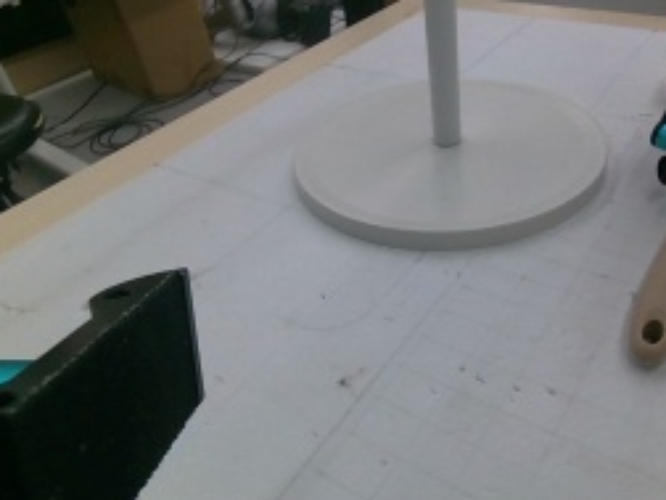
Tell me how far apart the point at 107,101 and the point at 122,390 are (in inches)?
97.68

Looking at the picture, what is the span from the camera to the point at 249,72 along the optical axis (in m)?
2.340

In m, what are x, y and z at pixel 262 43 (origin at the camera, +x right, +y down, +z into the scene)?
(-0.290, -0.888, 2.556)

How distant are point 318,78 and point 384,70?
0.201ft

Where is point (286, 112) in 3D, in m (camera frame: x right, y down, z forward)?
(-0.036, -0.114, 0.488)

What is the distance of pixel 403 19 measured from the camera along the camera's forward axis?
649 mm

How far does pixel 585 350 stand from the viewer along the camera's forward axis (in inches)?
9.59

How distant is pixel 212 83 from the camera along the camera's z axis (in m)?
2.337

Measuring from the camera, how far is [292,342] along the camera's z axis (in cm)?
28.0

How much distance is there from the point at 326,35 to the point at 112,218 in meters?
2.268

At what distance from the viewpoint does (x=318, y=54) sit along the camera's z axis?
589mm

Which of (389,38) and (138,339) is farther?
(389,38)

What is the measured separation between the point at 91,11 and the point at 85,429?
8.073 feet

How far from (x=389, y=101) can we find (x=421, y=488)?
311 millimetres

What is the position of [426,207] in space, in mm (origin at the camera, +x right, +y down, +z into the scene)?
(55, -24, 327)

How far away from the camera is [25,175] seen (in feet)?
6.138

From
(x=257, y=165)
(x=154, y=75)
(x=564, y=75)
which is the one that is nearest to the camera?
(x=257, y=165)

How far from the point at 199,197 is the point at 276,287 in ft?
0.387

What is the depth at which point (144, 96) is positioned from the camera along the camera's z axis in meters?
2.322

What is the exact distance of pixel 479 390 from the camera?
239 mm

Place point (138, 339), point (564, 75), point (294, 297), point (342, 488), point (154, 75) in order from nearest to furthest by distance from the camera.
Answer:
point (138, 339), point (342, 488), point (294, 297), point (564, 75), point (154, 75)

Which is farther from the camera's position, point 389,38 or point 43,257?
point 389,38

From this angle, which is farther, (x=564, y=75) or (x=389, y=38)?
(x=389, y=38)
